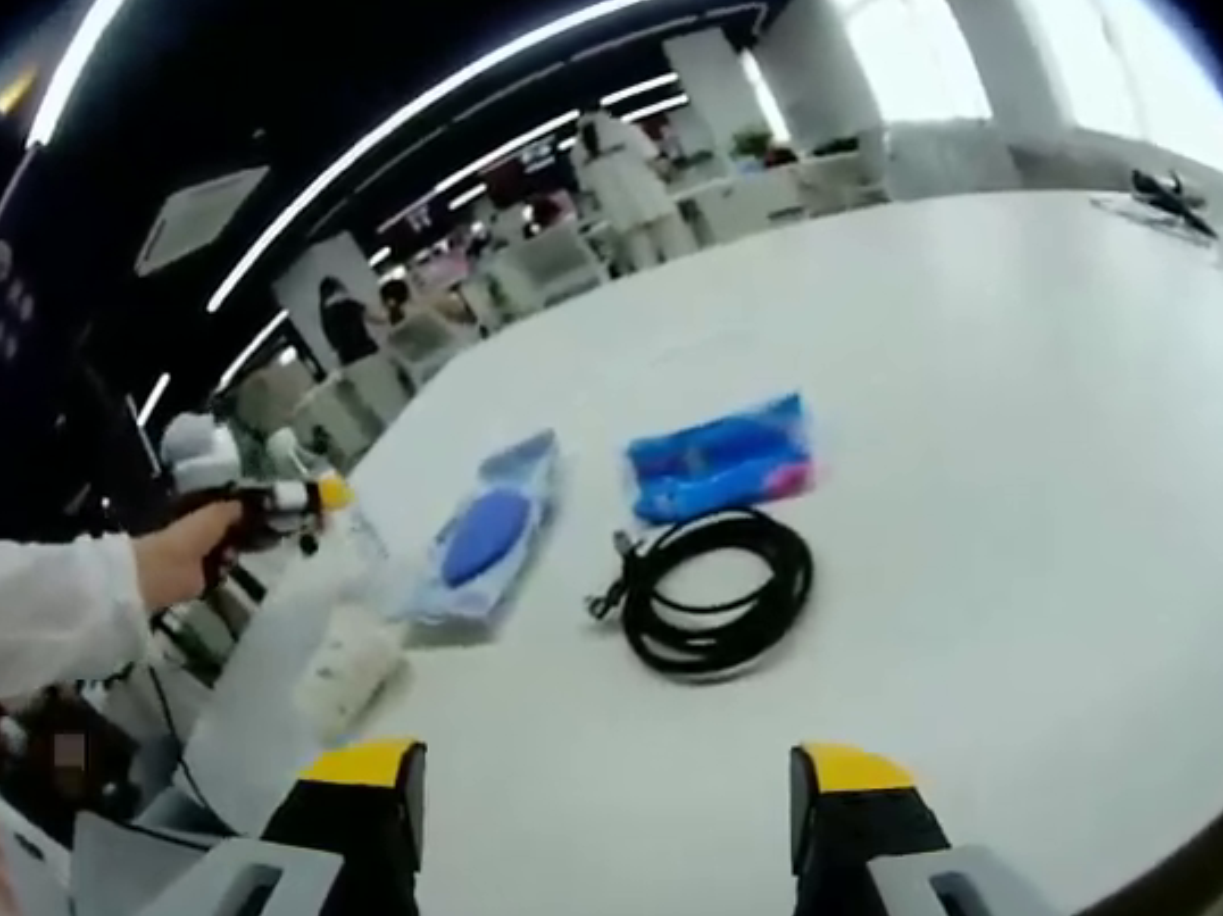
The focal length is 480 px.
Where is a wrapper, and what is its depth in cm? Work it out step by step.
Position in the image: (721, 458)
Edge pixels: (633, 489), (810, 438)
Size in the image = √((810 - 633)² + (489 - 438)²) = 184 px
Real size ≈ 13.3 cm
Depth = focal length · real size / size in the image = 480 · 13.3 / 184 = 34.7 cm
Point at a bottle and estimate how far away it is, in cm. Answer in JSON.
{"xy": [348, 642], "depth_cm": 30.1}
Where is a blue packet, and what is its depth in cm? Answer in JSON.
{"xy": [485, 537], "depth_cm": 40.1}
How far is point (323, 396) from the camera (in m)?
3.669
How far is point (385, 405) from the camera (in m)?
3.475
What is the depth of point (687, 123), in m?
4.027
